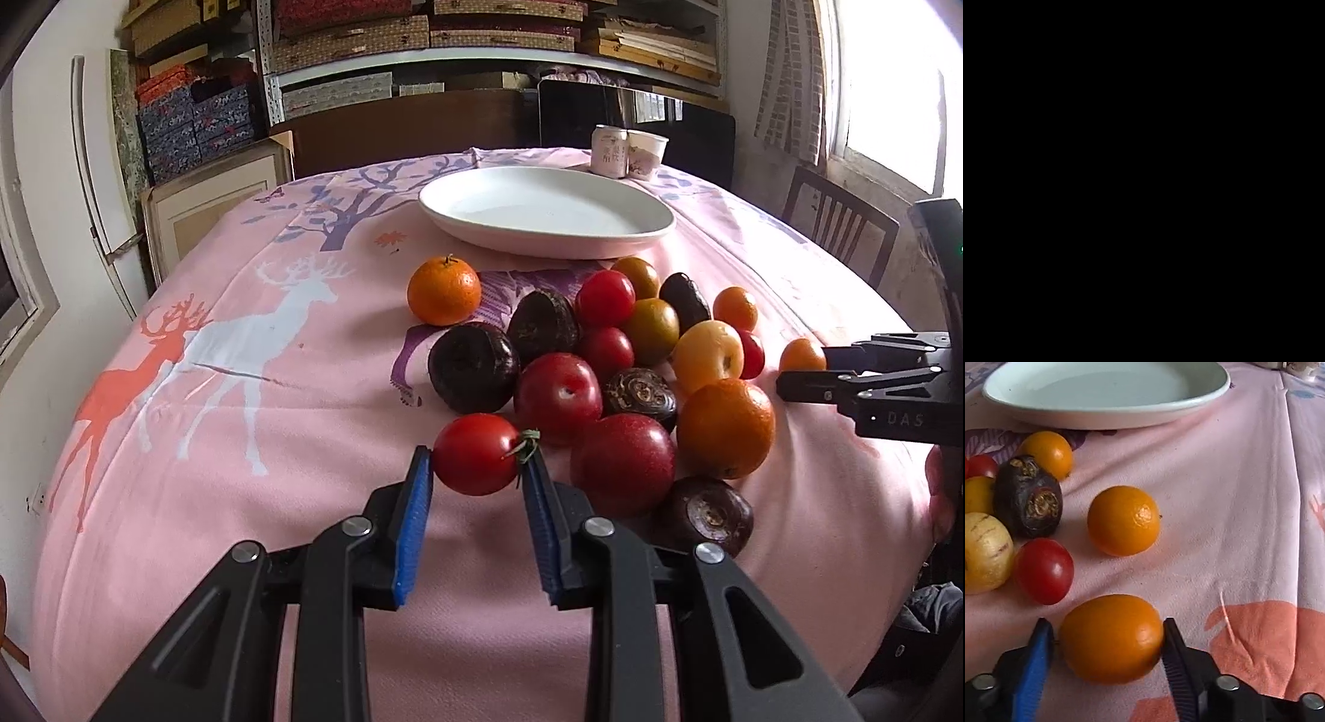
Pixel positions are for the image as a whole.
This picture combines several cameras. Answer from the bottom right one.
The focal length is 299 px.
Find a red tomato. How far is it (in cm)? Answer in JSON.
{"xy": [1043, 570], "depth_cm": 12.9}
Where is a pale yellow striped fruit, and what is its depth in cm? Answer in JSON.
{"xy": [974, 553], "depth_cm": 12.7}
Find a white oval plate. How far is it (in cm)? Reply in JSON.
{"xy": [1105, 385], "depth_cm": 29.3}
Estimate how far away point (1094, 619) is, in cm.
10.6
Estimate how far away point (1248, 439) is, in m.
0.226
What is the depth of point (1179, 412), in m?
0.206
